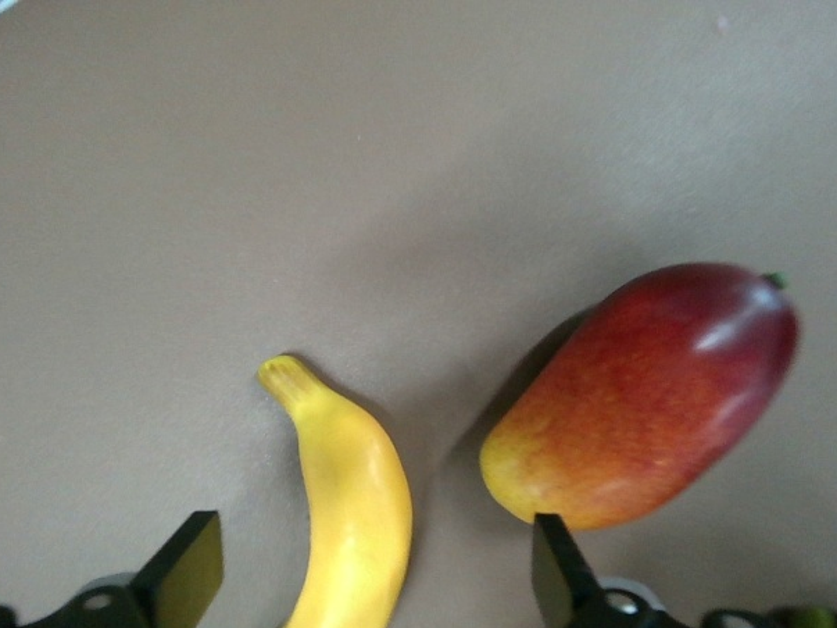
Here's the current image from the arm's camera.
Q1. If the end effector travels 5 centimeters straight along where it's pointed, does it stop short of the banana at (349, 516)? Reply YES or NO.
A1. NO

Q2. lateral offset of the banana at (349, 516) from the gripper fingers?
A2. For the banana at (349, 516): 1.2 centimeters to the left.

